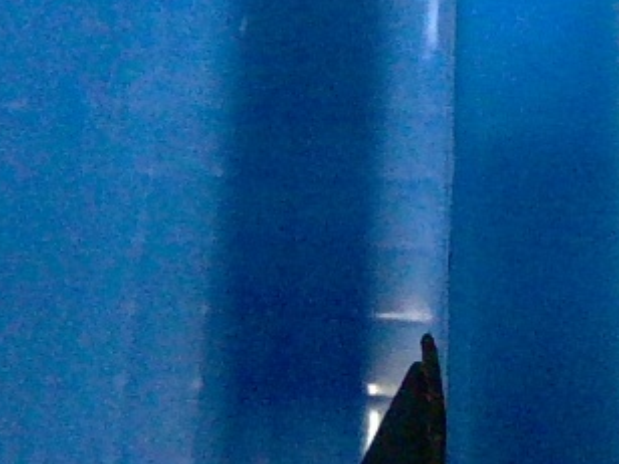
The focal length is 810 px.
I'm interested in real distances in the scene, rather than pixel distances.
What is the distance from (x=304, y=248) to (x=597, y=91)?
16.7 cm

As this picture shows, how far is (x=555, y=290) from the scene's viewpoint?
0.066m

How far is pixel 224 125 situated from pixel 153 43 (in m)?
0.038

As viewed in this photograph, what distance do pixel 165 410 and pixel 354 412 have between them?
55 mm

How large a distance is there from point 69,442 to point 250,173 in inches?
3.44

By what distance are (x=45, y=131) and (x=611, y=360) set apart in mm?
227

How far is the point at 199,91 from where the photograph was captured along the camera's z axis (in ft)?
0.819

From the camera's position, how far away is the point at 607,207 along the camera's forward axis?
66 mm

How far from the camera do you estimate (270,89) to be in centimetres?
24.7

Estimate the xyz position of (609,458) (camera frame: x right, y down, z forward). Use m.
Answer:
(0.024, 0.019, 0.064)

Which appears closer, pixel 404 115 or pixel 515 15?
pixel 515 15

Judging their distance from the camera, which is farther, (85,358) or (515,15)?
(85,358)

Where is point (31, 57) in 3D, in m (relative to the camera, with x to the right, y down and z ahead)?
(-0.089, -0.057, 0.269)

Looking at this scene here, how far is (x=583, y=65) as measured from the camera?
69mm

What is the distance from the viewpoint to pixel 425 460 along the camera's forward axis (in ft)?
0.260

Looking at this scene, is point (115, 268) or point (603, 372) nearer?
point (603, 372)

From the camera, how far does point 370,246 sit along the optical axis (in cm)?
23.9

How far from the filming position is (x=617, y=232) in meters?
0.066

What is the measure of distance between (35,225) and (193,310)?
0.198 feet

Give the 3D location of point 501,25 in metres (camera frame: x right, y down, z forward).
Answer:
(0.017, -0.019, 0.071)

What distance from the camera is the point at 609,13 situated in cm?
7.0
